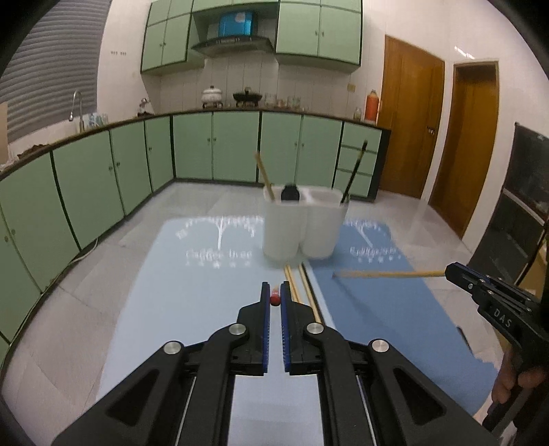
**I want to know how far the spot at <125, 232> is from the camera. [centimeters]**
About 127.6 cm.

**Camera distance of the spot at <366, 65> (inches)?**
Somewhere near 64.0 in.

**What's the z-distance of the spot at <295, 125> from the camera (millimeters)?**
Roughly 1690 mm.

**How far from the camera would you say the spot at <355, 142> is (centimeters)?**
I'd estimate 168.8 cm.

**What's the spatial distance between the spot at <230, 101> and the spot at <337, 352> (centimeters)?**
About 260.7 cm.

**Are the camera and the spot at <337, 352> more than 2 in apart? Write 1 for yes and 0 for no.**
1

